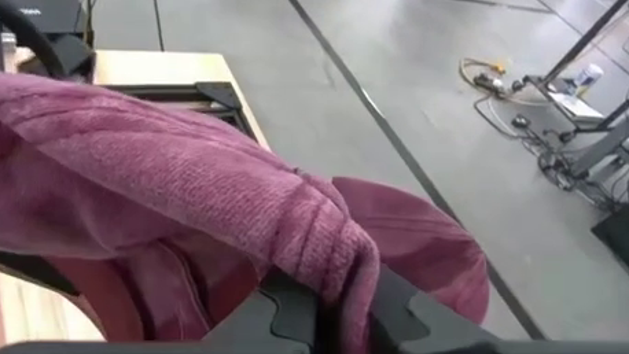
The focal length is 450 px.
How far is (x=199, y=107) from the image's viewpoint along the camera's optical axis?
2.181 feet

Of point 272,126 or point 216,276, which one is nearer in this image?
point 216,276

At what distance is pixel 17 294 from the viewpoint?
415 millimetres

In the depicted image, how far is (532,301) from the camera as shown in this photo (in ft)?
6.424

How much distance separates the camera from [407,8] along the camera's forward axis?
3.592 meters

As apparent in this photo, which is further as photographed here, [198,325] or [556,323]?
[556,323]

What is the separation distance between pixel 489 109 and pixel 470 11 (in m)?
1.510

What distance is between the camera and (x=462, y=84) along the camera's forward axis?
3063mm

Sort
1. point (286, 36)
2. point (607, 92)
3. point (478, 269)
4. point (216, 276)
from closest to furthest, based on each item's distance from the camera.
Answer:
point (216, 276), point (478, 269), point (286, 36), point (607, 92)

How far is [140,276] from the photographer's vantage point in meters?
0.134

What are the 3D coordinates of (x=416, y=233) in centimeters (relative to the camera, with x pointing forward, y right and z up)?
(42.5, 9.4, -5.3)

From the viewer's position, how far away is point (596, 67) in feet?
10.358

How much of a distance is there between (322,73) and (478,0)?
8.563 ft

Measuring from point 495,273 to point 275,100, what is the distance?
1.266 metres

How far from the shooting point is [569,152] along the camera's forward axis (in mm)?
2893

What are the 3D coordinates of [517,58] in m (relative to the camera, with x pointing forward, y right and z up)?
(3.683, 1.612, 0.952)

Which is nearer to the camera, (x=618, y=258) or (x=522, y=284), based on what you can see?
(x=522, y=284)

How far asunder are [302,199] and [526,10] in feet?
17.051

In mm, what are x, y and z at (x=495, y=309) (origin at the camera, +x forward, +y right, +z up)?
(1834, 713, -527)

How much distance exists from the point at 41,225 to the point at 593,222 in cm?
291.2

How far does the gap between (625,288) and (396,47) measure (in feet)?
6.190

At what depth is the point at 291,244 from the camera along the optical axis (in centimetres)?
8.4

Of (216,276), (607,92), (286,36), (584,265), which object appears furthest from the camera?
(607,92)
